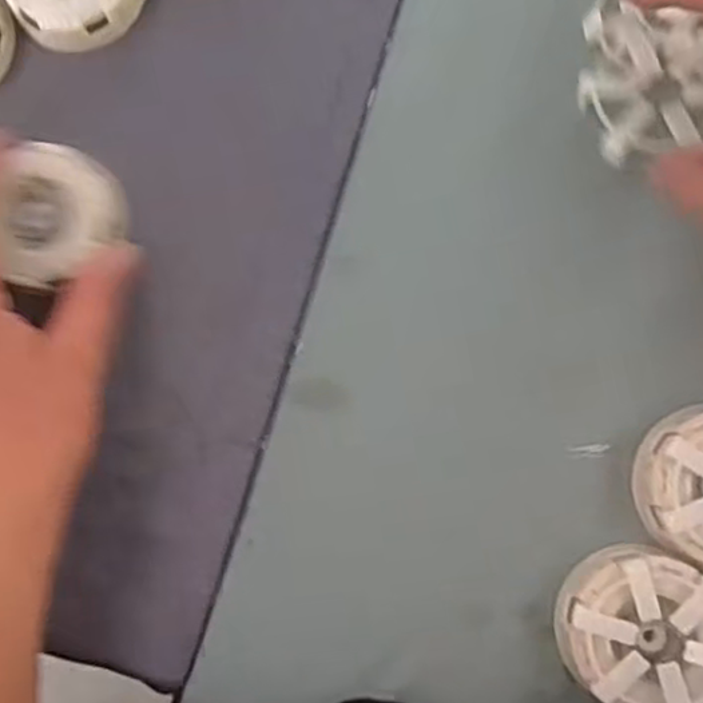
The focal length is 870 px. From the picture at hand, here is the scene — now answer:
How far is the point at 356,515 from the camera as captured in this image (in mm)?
377

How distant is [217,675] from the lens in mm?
365

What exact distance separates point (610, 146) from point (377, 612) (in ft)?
0.70

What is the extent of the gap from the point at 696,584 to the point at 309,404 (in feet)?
0.54

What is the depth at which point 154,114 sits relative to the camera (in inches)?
14.72

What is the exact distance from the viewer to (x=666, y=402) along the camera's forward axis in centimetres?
39.0

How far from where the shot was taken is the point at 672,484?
0.35 m

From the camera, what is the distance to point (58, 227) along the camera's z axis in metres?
0.35

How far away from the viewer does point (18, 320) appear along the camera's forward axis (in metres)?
0.32

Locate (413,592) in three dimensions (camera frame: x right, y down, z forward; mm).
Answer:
(24, 101, 375)

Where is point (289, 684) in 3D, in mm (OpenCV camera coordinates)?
(-27, 139, 366)

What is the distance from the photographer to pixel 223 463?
371 mm

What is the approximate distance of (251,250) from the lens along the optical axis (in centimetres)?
37.5

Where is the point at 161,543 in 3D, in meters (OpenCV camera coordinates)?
(-0.083, 0.083, 0.369)

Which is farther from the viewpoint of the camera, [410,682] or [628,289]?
[628,289]

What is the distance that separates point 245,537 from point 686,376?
200 millimetres

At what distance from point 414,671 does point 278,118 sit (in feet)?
0.79

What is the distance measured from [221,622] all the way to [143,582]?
37 mm

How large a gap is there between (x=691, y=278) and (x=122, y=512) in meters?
0.26
